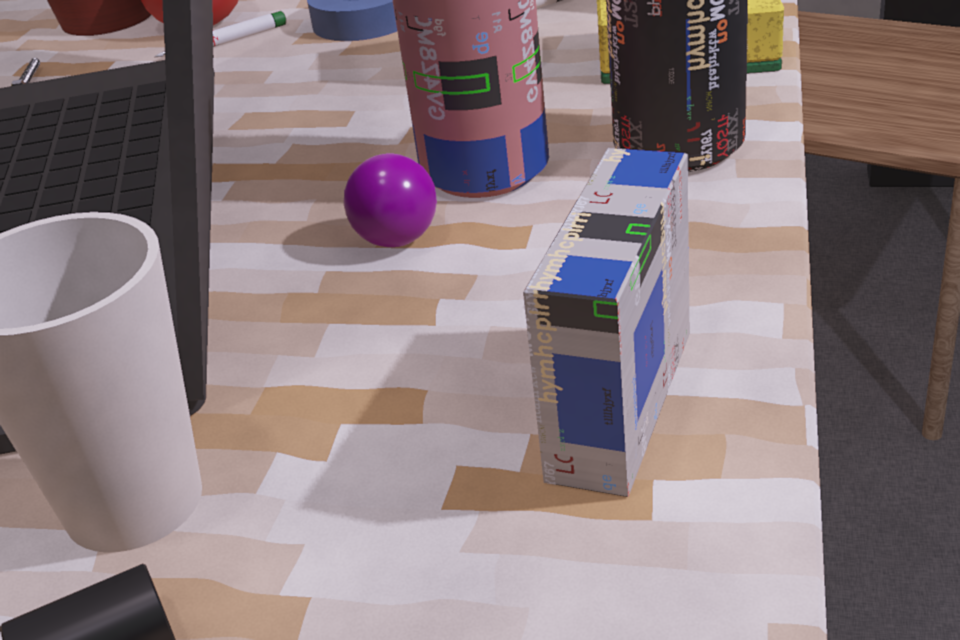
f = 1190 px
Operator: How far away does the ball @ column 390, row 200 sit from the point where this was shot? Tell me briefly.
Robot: It's 0.49 meters away.
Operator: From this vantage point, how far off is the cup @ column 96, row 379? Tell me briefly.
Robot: The cup @ column 96, row 379 sits about 0.33 meters away.
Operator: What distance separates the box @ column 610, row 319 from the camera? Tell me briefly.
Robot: 0.33 meters or so.
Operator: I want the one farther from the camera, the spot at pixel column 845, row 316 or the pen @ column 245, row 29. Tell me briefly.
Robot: The farther one is the spot at pixel column 845, row 316.
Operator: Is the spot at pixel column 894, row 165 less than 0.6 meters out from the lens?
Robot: No.
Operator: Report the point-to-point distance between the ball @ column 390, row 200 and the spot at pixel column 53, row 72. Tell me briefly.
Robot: Approximately 0.35 meters.
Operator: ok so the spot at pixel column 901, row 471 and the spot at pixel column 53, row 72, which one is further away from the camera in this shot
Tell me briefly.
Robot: The spot at pixel column 901, row 471 is deeper.
